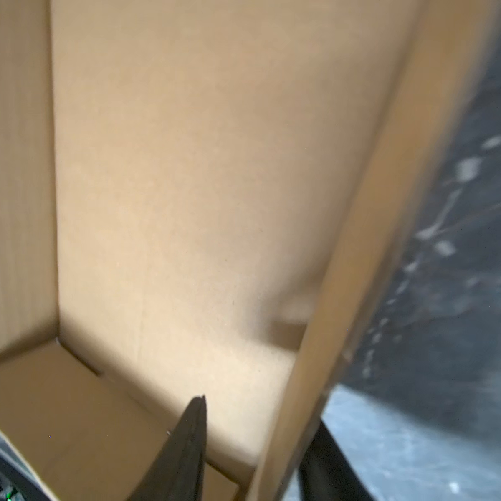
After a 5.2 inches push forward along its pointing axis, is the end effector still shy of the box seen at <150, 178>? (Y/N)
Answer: N
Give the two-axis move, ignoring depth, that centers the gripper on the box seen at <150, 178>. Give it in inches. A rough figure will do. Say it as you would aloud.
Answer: left two inches, up two inches
